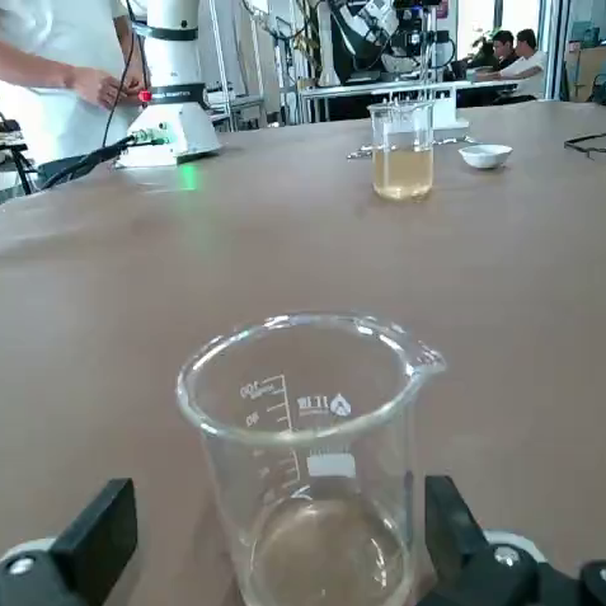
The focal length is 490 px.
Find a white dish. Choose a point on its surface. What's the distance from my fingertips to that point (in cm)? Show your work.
Where the fingertips would meet: pixel (284, 479), depth ~ 15.6 cm
White dish: pixel (483, 155), depth ~ 64.9 cm
Forward = object depth - fingertip depth = 64.9 - 15.6 = 49.3 cm
Right of the fingertips ~ 23.6 cm
Down from the fingertips ~ -25.5 cm
Distance = sqrt(forward**2 + right**2 + down**2) = sqrt(49.3**2 + 23.6**2 + (-25.5)**2) = 60.3 cm
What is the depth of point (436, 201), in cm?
54.2
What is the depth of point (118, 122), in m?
1.324
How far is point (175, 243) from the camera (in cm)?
48.7
